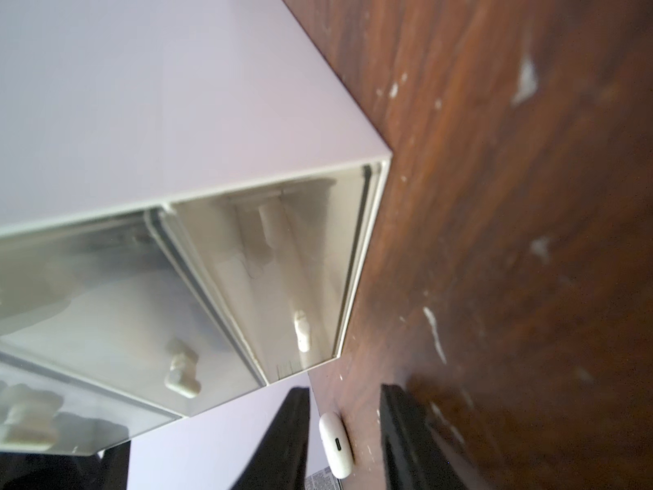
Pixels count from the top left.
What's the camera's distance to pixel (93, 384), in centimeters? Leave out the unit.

8.7

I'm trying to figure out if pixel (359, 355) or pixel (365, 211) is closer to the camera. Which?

pixel (365, 211)

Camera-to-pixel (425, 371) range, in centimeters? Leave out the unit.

8.0

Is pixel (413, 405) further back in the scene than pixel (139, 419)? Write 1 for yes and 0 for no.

0

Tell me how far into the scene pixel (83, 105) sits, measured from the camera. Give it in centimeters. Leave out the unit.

6.3

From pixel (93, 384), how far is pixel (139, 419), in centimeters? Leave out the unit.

5.4

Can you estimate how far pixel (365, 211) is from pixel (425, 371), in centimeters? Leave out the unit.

4.7

